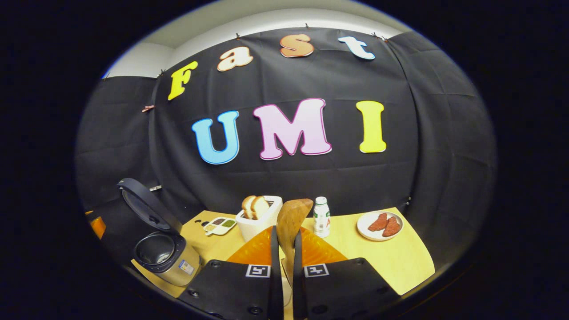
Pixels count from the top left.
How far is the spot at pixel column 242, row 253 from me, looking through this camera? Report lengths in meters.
about 0.080 meters
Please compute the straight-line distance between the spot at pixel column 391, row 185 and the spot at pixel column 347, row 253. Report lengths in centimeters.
about 54.8 centimeters
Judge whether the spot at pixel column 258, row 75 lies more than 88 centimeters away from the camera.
no
